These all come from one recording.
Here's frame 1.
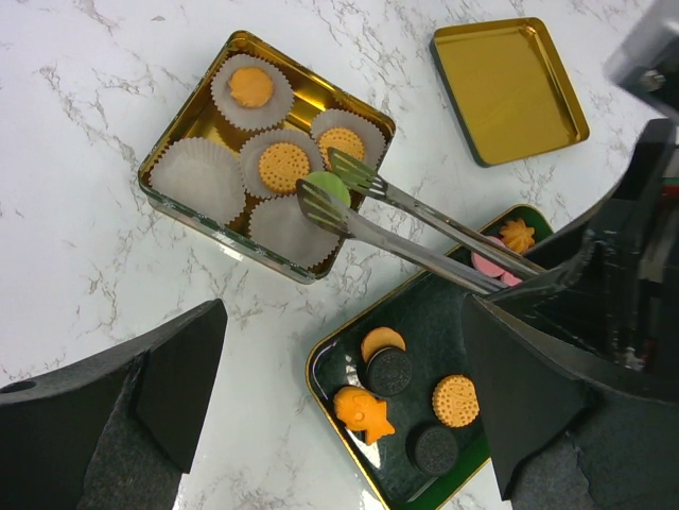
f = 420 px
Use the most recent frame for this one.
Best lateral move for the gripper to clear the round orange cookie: left.
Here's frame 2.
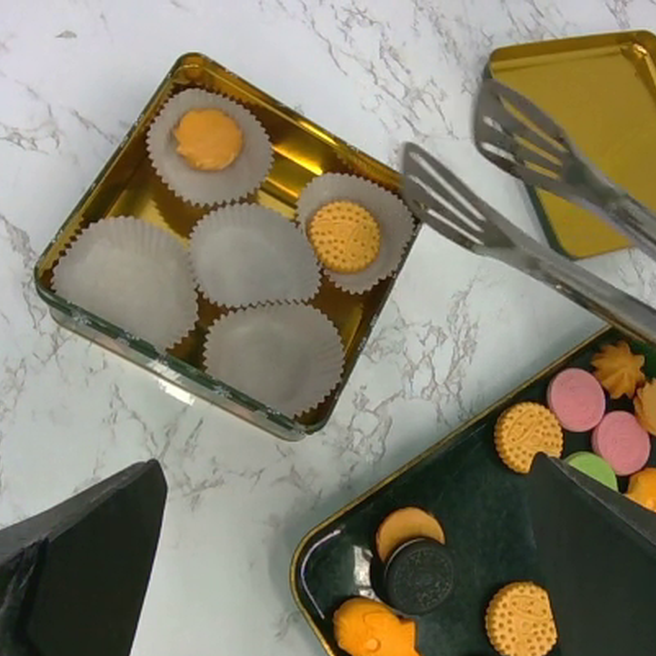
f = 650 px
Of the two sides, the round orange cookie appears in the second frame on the right.
